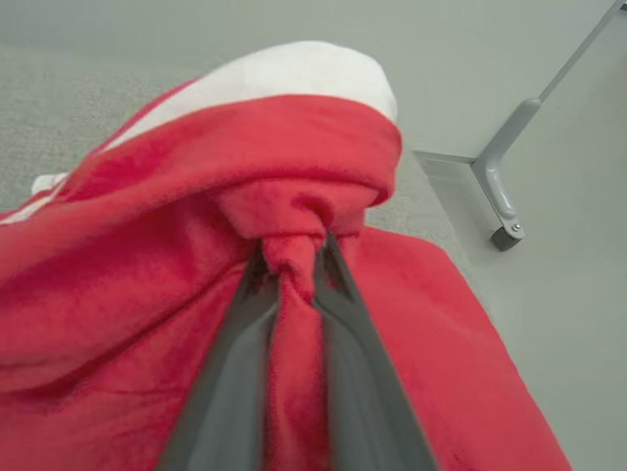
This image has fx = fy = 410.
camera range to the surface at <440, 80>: 72 cm
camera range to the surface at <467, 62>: 70 cm
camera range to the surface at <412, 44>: 66 cm
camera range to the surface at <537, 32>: 67 cm
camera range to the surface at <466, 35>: 66 cm
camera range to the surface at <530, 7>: 64 cm
